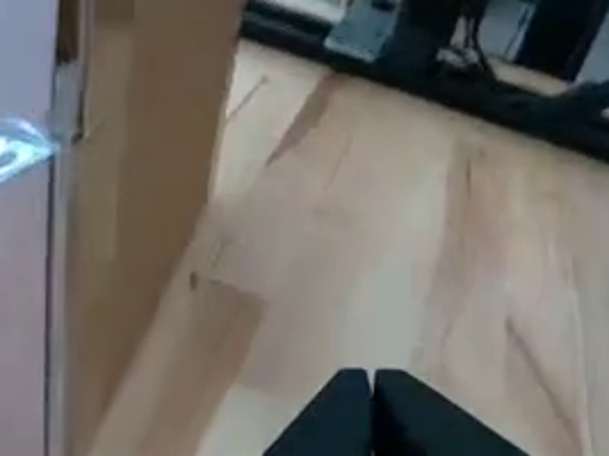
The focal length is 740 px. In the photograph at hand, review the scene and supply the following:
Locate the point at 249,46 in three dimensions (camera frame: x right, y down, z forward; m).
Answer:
(-0.050, -0.167, 0.693)

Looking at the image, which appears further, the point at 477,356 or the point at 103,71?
the point at 477,356

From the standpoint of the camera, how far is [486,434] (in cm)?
8.0

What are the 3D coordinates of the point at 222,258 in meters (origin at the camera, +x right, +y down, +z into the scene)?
(-0.046, 0.018, 0.419)

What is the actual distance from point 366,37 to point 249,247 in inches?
12.76

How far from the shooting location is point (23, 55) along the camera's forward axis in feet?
0.60

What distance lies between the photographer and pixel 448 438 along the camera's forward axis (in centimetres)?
7.9

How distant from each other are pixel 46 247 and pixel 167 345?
0.15 m

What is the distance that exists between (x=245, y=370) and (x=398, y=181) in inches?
9.53

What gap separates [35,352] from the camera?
0.23m

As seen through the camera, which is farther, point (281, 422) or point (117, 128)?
point (281, 422)

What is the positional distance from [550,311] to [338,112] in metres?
0.25

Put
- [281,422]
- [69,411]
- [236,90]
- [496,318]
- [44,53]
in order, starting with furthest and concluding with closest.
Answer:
[236,90]
[496,318]
[281,422]
[69,411]
[44,53]

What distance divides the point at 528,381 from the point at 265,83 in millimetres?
350

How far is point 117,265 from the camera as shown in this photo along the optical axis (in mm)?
270

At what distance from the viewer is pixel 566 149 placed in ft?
2.23

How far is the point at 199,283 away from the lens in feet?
1.30

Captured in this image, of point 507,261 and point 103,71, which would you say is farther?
point 507,261

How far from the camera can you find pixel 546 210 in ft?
1.87

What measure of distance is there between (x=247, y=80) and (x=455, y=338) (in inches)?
12.35

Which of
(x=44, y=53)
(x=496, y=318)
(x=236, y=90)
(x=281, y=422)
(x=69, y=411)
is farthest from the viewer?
(x=236, y=90)

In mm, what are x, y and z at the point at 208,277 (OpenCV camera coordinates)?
(-52, 27, 403)

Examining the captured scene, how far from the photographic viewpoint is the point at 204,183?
1.381ft
